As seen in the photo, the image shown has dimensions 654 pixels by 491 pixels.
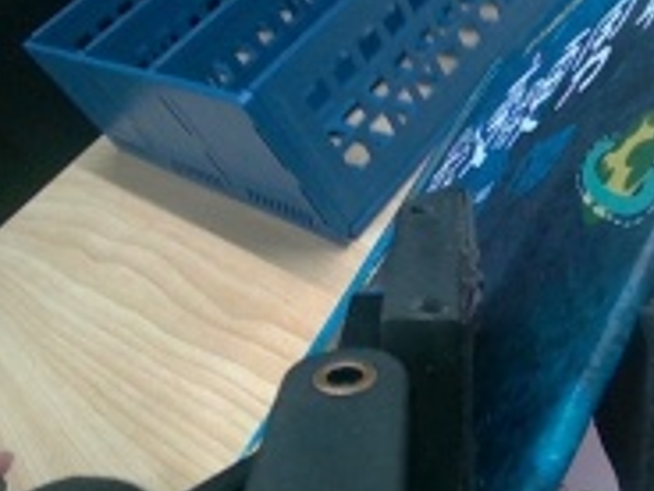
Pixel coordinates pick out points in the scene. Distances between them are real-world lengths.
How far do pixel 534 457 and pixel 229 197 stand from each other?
1.244ft

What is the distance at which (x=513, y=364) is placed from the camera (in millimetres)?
89

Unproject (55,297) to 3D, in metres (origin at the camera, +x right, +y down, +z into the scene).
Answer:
(-0.148, 0.028, 0.467)

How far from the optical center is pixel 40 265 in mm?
502

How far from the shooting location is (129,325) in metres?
0.41

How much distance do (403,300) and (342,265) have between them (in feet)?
0.91

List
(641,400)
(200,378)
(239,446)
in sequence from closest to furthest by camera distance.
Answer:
(641,400) < (239,446) < (200,378)

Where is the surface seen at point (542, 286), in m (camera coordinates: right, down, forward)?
(0.027, 0.005, 0.094)

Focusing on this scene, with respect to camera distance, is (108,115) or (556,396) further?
(108,115)

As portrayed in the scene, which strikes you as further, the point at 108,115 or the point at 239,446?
the point at 108,115

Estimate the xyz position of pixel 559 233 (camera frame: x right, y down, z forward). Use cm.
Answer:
(3.2, -0.2, 10.1)

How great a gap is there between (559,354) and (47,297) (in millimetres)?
430

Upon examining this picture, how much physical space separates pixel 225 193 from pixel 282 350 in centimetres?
13.4

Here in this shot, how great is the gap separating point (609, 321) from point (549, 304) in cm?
1.5

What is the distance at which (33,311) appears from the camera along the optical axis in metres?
0.47

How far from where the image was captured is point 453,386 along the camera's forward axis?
0.08 m

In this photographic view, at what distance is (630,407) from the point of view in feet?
0.25

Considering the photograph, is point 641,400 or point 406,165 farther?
point 406,165

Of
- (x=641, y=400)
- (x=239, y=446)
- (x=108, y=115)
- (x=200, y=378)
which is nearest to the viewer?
(x=641, y=400)

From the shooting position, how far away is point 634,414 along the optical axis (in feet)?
0.25

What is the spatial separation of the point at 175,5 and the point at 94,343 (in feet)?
0.64

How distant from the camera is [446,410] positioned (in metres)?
0.08

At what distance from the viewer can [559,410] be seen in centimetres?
7.4
